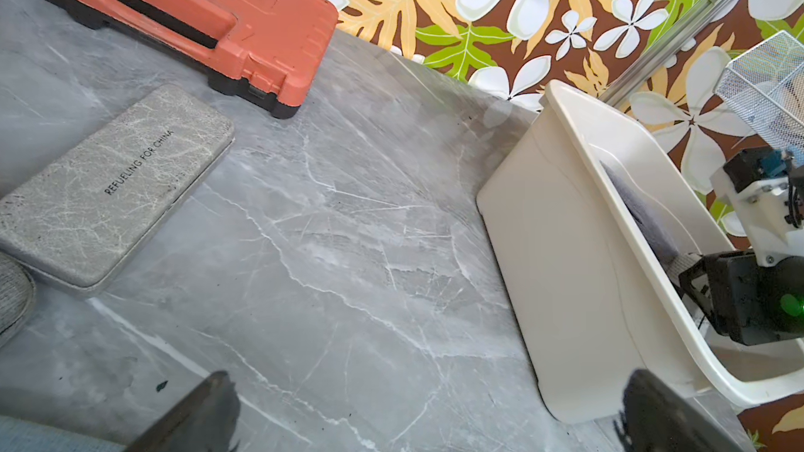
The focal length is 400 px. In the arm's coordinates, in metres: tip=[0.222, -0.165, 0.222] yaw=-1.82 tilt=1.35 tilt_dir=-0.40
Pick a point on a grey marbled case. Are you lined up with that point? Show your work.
Grey marbled case: pixel (73, 223)
Going straight down, the gripper lands: below the picture
Gap right in the picture: about -0.136 m
Gap up in the picture: about 0.120 m
Picture right, in the arm's axes = (cos(yaw), sin(yaw)) = (cos(-1.82), sin(-1.82)) = (-0.247, -0.969)
Picture up, in the arm's axes = (-sin(yaw), cos(yaw)) = (0.969, -0.247)
Move = gap right * picture right + gap up * picture up = -0.136 * (-0.247, -0.969) + 0.120 * (0.969, -0.247) = (0.150, 0.102) m
Target = tip + move = (0.222, -0.165) + (0.150, 0.102) = (0.372, -0.063) m
Distance to move = sqrt(0.150^2 + 0.102^2) = 0.181 m
Lined up (within 0.02 m)? 0.181 >= 0.02, so no
